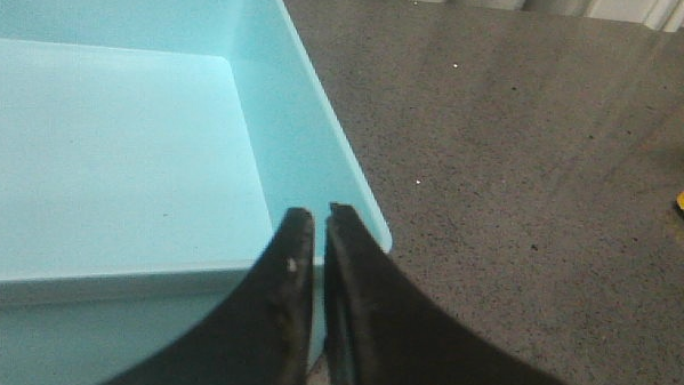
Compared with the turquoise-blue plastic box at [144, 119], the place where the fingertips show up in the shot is lower.
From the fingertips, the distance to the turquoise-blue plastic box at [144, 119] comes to 31.6cm.
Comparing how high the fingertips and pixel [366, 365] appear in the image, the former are higher.
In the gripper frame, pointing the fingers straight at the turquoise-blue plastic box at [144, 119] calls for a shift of 12.1cm to the left and 7.3cm down.
